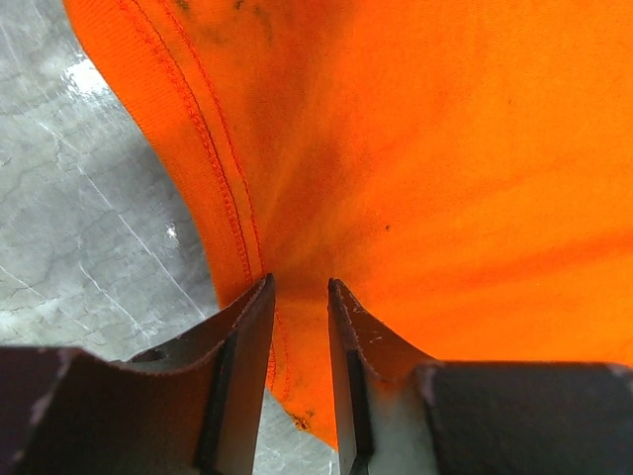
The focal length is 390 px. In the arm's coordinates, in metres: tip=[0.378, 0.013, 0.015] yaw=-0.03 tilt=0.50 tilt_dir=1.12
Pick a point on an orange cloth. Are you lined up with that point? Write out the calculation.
Orange cloth: at (429, 152)
Spot straight below the gripper: (296, 275)
Gap right in the picture ≈ 0.053 m
Gap up in the picture ≈ 0.048 m
Picture right, in the arm's axes = (cos(yaw), sin(yaw)) = (cos(-0.03), sin(-0.03)) = (1.000, -0.030)
Picture up, in the arm's axes = (-sin(yaw), cos(yaw)) = (0.030, 1.000)
Move = gap right × picture right + gap up × picture up = 0.053 × (1.000, -0.030) + 0.048 × (0.030, 1.000) = (0.054, 0.046) m
New position = tip + move = (0.378, 0.013) + (0.054, 0.046) = (0.432, 0.059) m
Length of the move = √(0.054² + 0.046²) = 0.071 m
Lined up (within 0.02 m)? 0.071 ≥ 0.02, so no
